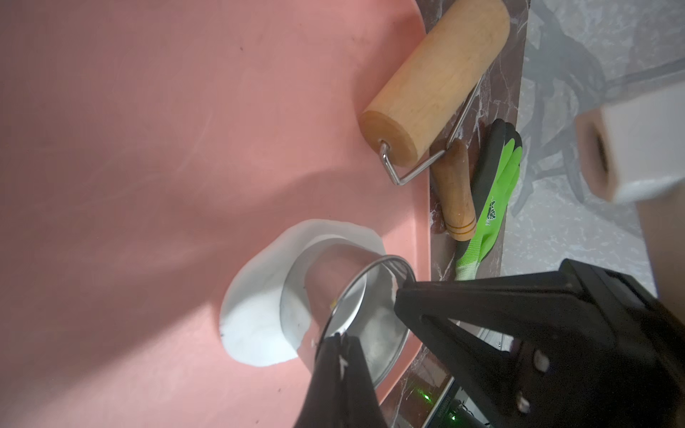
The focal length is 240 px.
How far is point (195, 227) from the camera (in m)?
0.094
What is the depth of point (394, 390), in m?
0.244
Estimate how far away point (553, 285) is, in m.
0.105
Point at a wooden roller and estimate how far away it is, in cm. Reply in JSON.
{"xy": [415, 104], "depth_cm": 11.9}
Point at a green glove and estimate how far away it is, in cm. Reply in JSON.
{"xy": [493, 204], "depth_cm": 31.5}
